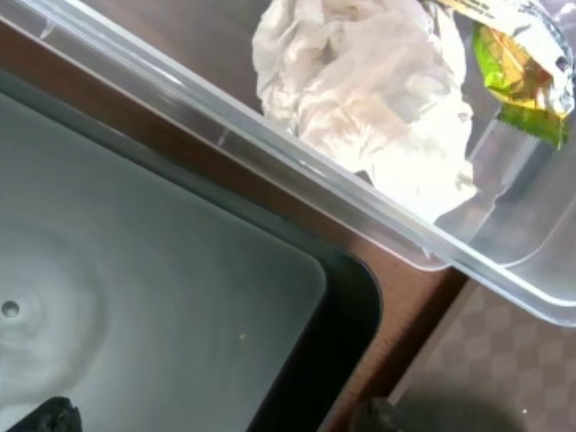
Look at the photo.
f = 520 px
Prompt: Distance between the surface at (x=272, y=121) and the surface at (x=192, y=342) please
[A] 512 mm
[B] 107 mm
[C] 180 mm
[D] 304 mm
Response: [B]

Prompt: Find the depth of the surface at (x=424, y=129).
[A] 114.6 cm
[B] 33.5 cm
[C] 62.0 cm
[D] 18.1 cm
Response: [D]

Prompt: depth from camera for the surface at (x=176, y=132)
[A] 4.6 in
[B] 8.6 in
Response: [B]

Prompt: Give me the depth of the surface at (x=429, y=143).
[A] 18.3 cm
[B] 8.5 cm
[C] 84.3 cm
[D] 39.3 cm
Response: [A]

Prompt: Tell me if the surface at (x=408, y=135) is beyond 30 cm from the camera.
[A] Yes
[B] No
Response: [B]

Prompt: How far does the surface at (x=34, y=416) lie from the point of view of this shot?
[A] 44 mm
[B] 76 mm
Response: [B]

